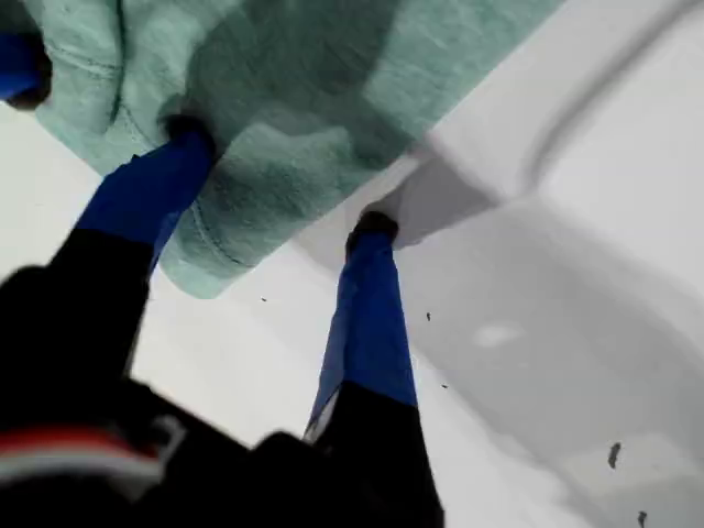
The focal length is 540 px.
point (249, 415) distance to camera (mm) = 241
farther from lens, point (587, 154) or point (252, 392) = point (252, 392)
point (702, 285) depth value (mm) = 124
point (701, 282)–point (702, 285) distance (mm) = 1
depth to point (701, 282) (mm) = 124
